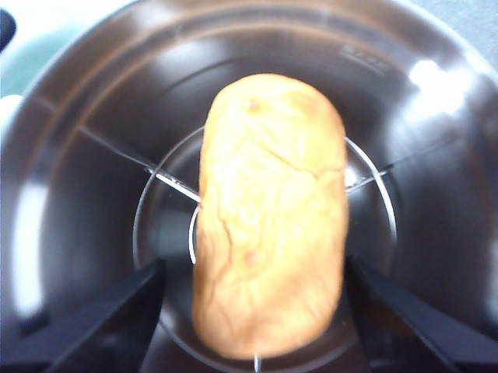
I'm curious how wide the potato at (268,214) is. about 1.8 inches
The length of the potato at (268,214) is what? about 3.3 inches
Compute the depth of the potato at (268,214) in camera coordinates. about 3.9 inches
